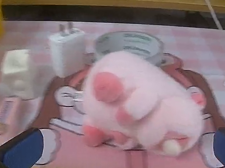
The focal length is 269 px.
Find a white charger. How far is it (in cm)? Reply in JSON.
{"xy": [66, 50], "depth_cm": 31.8}
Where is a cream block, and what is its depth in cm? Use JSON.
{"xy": [17, 71], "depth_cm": 27.1}
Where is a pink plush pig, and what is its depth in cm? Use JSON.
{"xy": [139, 103], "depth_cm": 20.0}
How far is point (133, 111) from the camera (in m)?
0.200
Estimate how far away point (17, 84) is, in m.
0.278
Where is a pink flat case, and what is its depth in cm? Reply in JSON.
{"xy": [5, 114], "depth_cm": 24.4}
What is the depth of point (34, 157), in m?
0.113
